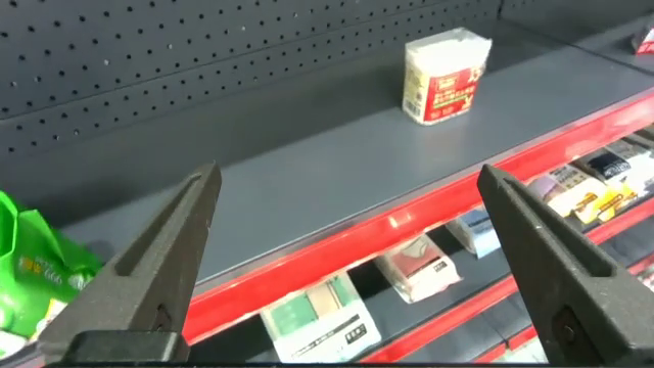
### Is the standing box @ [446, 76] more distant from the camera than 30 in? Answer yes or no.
no

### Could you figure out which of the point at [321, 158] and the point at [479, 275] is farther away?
point at [479, 275]

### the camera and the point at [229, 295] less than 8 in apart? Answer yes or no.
no

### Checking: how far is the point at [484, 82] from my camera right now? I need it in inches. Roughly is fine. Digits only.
17

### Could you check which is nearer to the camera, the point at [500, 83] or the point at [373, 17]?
point at [500, 83]

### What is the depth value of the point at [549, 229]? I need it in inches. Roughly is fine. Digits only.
4

